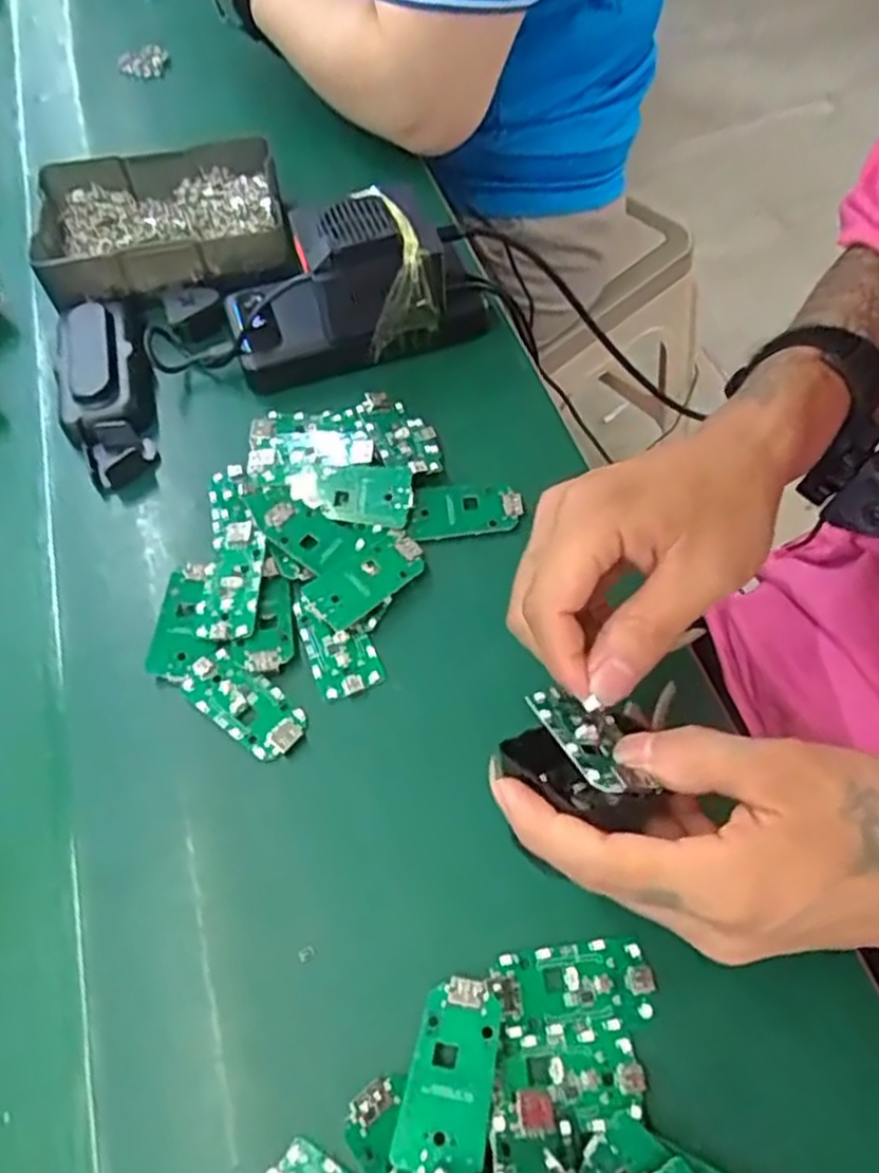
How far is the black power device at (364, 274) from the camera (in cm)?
46.9
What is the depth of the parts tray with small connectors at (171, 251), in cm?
53.7
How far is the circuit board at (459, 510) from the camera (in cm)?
42.6
